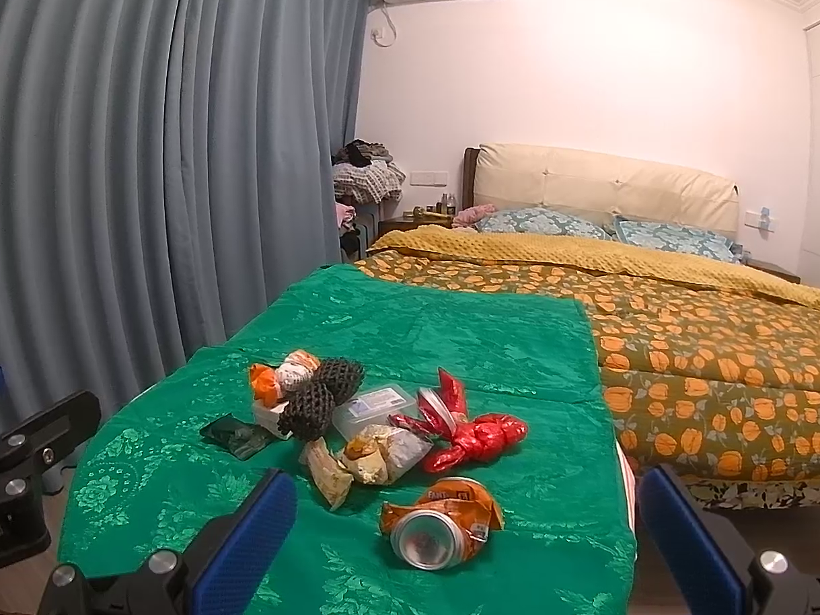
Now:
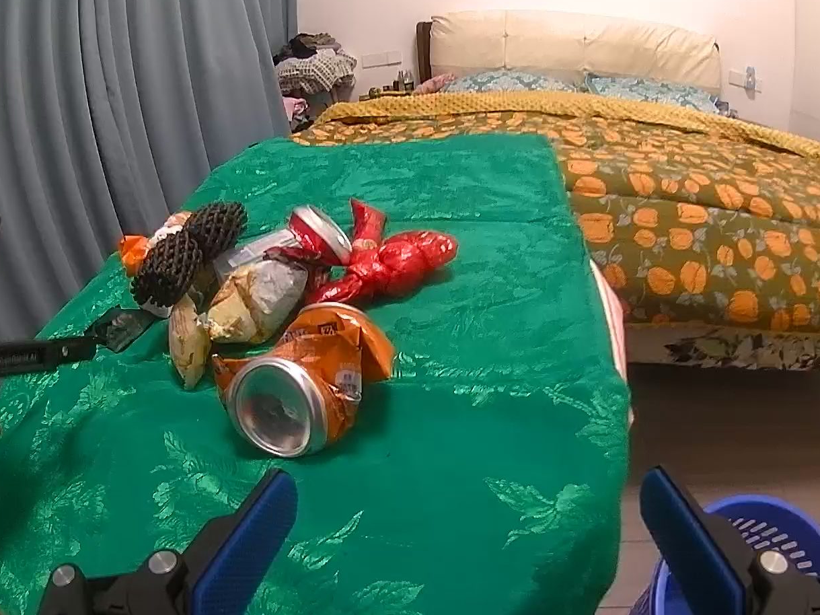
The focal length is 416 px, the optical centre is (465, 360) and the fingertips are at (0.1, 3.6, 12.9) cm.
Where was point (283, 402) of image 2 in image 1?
[436, 539]
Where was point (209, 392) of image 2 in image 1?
[356, 517]
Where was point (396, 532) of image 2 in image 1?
out of view
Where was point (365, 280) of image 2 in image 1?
[466, 450]
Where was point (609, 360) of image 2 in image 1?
[626, 522]
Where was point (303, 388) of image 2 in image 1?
[452, 531]
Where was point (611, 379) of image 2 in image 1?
[626, 535]
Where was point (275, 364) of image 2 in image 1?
[434, 515]
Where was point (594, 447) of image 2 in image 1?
[615, 573]
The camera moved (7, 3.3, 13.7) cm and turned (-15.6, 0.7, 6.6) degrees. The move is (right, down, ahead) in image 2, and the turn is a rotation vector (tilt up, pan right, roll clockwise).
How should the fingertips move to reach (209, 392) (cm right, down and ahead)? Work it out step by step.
In image 1: (356, 517)
Lens distortion: too large to triangulate
Estimated depth ≈ 22.6 cm
Right of the camera ≈ -16.2 cm
Down from the camera ≈ 2.0 cm
Offset = (right, down, depth) − fingertips = (-16.2, 2.0, 22.6) − (0.1, 3.6, 12.9) = (-16.3, -1.6, 9.7) cm
Between the fingers? no
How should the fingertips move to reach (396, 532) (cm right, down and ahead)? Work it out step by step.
In image 1: out of view, so can't triangulate
Estimated depth ≈ 15.9 cm
Right of the camera ≈ -2.9 cm
Down from the camera ≈ 7.1 cm
Offset = (right, down, depth) − fingertips = (-2.9, 7.1, 15.9) − (0.1, 3.6, 12.9) = (-3.0, 3.5, 3.0) cm
Between the fingers? no
